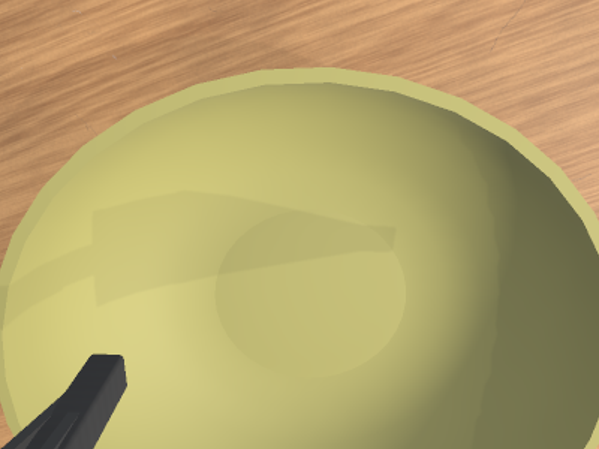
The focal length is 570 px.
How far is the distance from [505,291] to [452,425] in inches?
2.00

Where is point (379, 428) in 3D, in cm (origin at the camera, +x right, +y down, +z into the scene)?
(2.8, 7.1, 19.6)

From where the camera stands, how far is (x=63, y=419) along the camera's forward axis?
0.305 feet

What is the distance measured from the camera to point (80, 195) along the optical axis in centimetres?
13.8

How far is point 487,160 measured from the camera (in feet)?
0.460

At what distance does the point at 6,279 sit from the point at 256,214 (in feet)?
0.233

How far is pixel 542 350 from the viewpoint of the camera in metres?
0.164

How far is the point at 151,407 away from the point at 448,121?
129 millimetres

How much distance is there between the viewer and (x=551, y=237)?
0.144m

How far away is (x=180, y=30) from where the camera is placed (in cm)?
16.0

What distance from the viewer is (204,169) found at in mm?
160

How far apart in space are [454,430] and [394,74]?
0.381 ft

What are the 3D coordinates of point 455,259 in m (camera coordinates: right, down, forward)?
(0.049, 0.011, 0.175)

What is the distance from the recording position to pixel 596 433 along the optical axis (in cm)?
14.7
